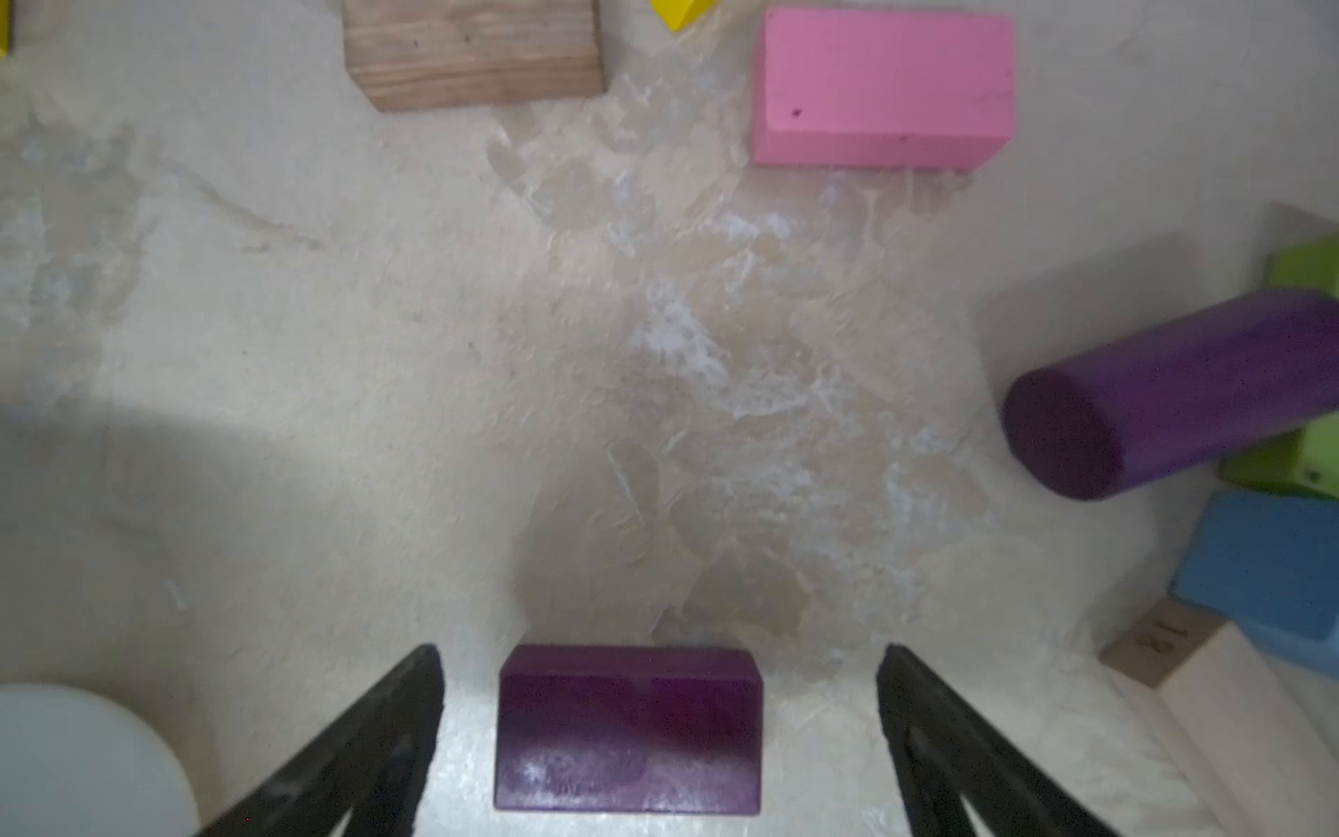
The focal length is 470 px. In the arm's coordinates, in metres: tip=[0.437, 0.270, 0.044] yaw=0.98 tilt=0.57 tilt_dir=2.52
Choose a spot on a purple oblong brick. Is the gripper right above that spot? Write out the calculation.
Purple oblong brick: pixel (630, 727)
Where the gripper would land: (663, 660)
Gap right in the image ≈ -0.008 m
Gap up in the image ≈ -0.014 m
Image right, in the arm's axes = (cos(yaw), sin(yaw)) = (cos(0.98), sin(0.98)) = (0.557, 0.830)
Image up, in the arm's axes = (-sin(yaw), cos(yaw)) = (-0.830, 0.557)
Move = gap right × image right + gap up × image up = -0.008 × (0.557, 0.830) + (-0.014) × (-0.830, 0.557) = (0.007, -0.014) m
New position = tip + move = (0.437, 0.270) + (0.007, -0.014) = (0.444, 0.256) m
Distance to move = √(0.007² + (-0.014)²) = 0.016 m
Lined up (within 0.02 m)? 0.016 < 0.02, so yes
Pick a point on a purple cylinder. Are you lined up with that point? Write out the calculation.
Purple cylinder: pixel (1173, 392)
Where the gripper would land: (663, 660)
Gap right in the image ≈ 0.104 m
Gap up in the image ≈ 0.055 m
Image right, in the arm's axes = (cos(yaw), sin(yaw)) = (cos(0.98), sin(0.98)) = (0.557, 0.830)
Image up, in the arm's axes = (-sin(yaw), cos(yaw)) = (-0.830, 0.557)
Move = gap right × image right + gap up × image up = 0.104 × (0.557, 0.830) + 0.055 × (-0.830, 0.557) = (0.012, 0.117) m
New position = tip + move = (0.437, 0.270) + (0.012, 0.117) = (0.449, 0.387) m
Distance to move = √(0.012² + 0.117²) = 0.118 m
Lined up (within 0.02 m)? 0.118 ≥ 0.02, so no
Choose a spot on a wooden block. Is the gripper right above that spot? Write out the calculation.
Wooden block: pixel (473, 54)
Where the gripper would land: (663, 660)
Gap right in the image ≈ -0.046 m
Gap up in the image ≈ 0.130 m
Image right, in the arm's axes = (cos(yaw), sin(yaw)) = (cos(0.98), sin(0.98)) = (0.557, 0.830)
Image up, in the arm's axes = (-sin(yaw), cos(yaw)) = (-0.830, 0.557)
Move = gap right × image right + gap up × image up = -0.046 × (0.557, 0.830) + 0.130 × (-0.830, 0.557) = (-0.134, 0.034) m
New position = tip + move = (0.437, 0.270) + (-0.134, 0.034) = (0.303, 0.304) m
Distance to move = √((-0.134)² + 0.034²) = 0.138 m
Lined up (within 0.02 m)? 0.138 ≥ 0.02, so no
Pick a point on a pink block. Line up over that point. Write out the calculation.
Pink block: pixel (879, 87)
Where the gripper would land: (663, 660)
Gap right in the image ≈ 0.050 m
Gap up in the image ≈ 0.124 m
Image right, in the arm's axes = (cos(yaw), sin(yaw)) = (cos(0.98), sin(0.98)) = (0.557, 0.830)
Image up, in the arm's axes = (-sin(yaw), cos(yaw)) = (-0.830, 0.557)
Move = gap right × image right + gap up × image up = 0.050 × (0.557, 0.830) + 0.124 × (-0.830, 0.557) = (-0.075, 0.111) m
New position = tip + move = (0.437, 0.270) + (-0.075, 0.111) = (0.362, 0.381) m
Distance to move = √((-0.075)² + 0.111²) = 0.134 m
Already lined up (within 0.02 m)? 0.134 ≥ 0.02, so no
